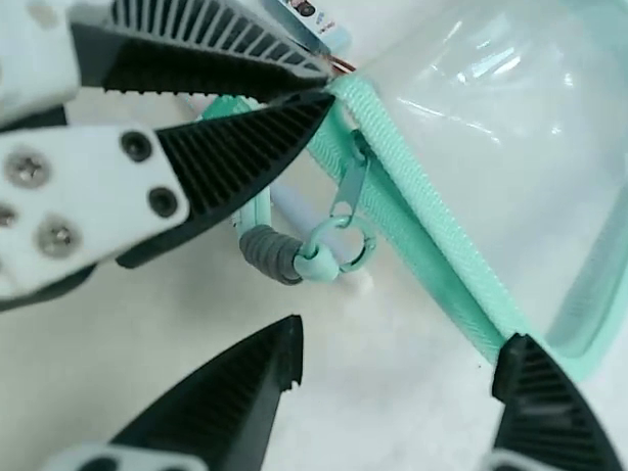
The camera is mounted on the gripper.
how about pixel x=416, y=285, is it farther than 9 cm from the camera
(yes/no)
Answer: Yes
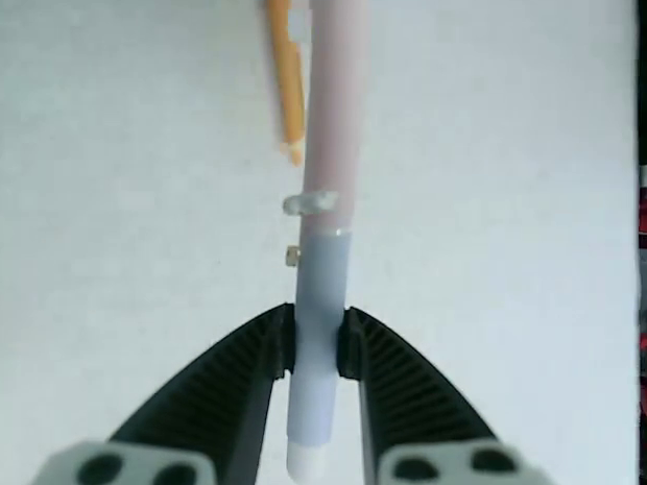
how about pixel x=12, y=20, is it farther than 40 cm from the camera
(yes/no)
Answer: No
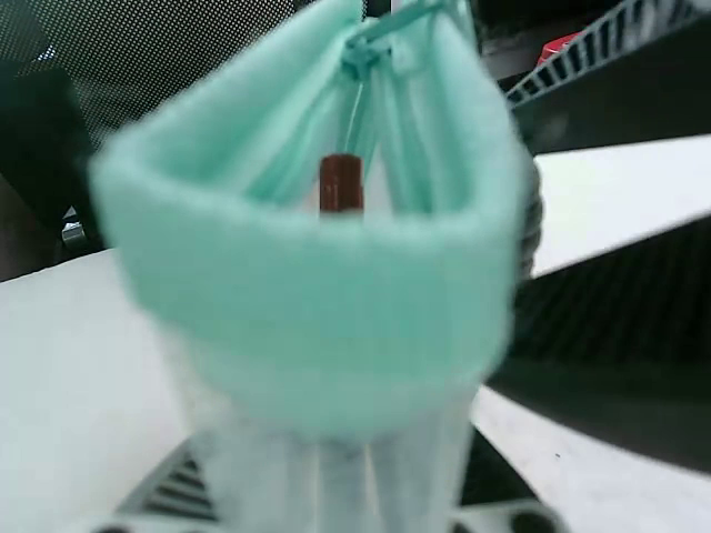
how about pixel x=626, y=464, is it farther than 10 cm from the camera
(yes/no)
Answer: Yes
